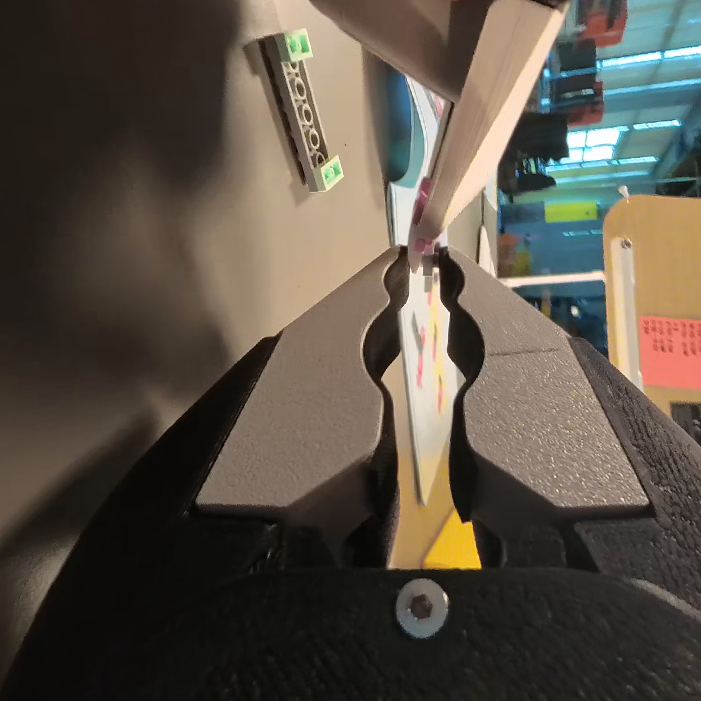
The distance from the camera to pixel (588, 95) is 416.2 centimetres.
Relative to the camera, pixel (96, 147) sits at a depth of 9.1 centimetres.
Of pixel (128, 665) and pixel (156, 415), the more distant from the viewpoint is pixel (156, 415).
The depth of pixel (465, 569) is 5.6 centimetres.
